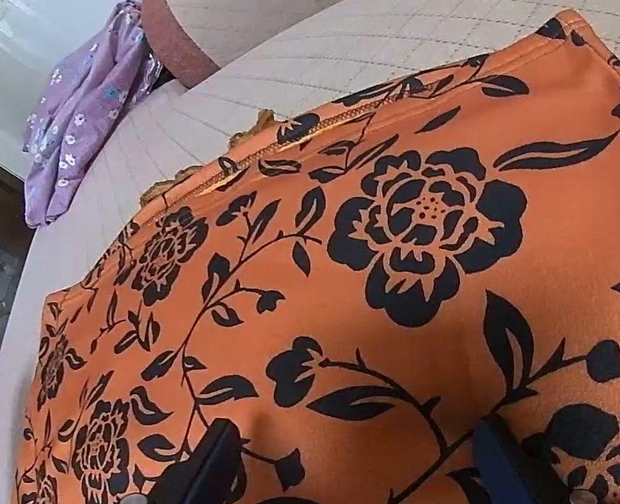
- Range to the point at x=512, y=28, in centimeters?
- 23.9 centimeters
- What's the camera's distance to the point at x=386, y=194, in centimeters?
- 16.8 centimeters
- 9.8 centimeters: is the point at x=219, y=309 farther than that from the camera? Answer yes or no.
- Yes
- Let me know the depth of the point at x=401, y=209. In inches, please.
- 6.2 inches
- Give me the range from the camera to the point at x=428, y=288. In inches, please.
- 5.2 inches
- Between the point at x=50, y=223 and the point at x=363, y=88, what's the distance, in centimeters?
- 65.6 centimeters
